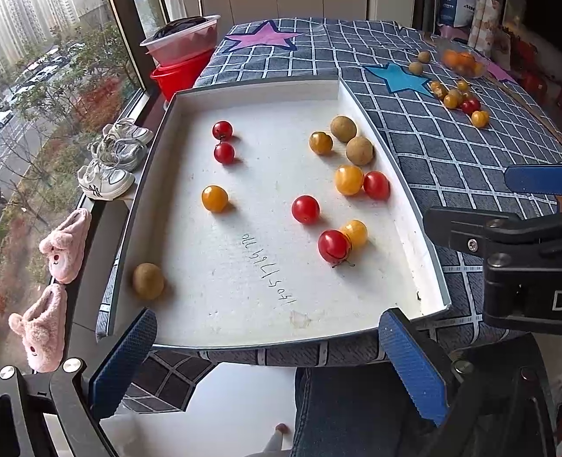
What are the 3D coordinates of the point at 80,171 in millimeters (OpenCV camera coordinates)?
(-658, -193, 691)

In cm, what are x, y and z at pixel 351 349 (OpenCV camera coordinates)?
(4.6, 7.7, 15.5)

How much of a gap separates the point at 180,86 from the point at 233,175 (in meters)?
1.075

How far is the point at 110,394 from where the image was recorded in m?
0.059

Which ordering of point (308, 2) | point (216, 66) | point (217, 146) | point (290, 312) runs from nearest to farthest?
point (290, 312) < point (217, 146) < point (216, 66) < point (308, 2)

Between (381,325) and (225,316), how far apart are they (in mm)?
102

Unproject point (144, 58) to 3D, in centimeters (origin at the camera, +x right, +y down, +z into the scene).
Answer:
(-68.8, -88.2, 104.7)

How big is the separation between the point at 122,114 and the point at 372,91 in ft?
4.196

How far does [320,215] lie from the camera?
0.209 meters

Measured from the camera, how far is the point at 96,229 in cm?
75.1

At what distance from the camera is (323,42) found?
0.456 m

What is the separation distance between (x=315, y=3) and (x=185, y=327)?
6.002 ft

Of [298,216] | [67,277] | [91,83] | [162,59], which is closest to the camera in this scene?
[298,216]

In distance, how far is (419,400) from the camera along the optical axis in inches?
2.60

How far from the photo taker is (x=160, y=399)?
22.4 centimetres

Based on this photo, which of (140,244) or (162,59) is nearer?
(140,244)

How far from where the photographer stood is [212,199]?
20.2 cm

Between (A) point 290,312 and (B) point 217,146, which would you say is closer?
(A) point 290,312

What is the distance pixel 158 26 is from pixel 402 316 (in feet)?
6.770

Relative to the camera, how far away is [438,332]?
6.05 inches

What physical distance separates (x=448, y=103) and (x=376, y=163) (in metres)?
0.214

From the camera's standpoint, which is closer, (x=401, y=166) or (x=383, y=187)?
(x=383, y=187)

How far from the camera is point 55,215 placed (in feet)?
2.581
